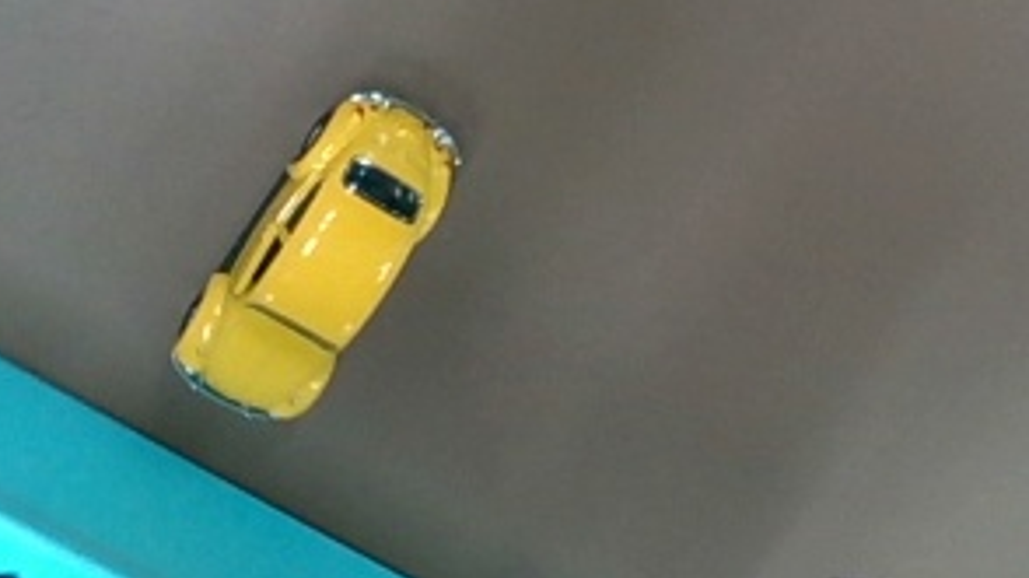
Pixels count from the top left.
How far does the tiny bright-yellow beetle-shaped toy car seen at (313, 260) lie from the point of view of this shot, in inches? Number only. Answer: 14.9
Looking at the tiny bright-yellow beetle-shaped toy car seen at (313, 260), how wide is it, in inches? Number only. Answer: 1.7
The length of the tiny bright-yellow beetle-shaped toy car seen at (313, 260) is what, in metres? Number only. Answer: 0.100
